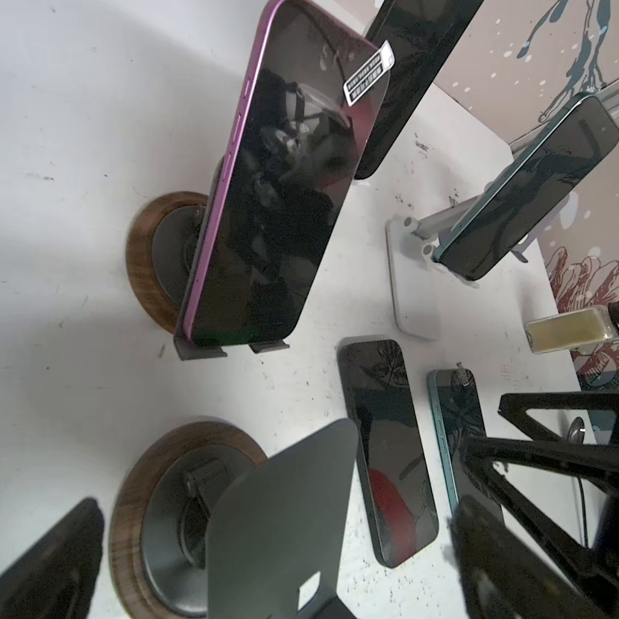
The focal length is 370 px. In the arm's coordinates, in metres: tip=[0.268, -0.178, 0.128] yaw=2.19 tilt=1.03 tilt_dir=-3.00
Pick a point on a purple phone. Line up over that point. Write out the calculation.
Purple phone: at (280, 206)
Where the gripper would land: (238, 506)
Gap right in the image ≈ 0.025 m
Gap up in the image ≈ 0.115 m
Image right, in the arm's axes = (cos(yaw), sin(yaw)) = (cos(2.19), sin(2.19)) = (-0.580, 0.814)
Image up, in the arm's axes = (-sin(yaw), cos(yaw)) = (-0.814, -0.580)
Move = gap right * image right + gap up * image up = 0.025 * (-0.580, 0.814) + 0.115 * (-0.814, -0.580) = (-0.108, -0.046) m
Goal = tip + move = (0.268, -0.178) + (-0.108, -0.046) = (0.160, -0.224) m
Distance to move = sqrt((-0.108)^2 + (-0.046)^2) = 0.117 m
Lined up already (within 0.02 m)? 0.117 >= 0.02, so no
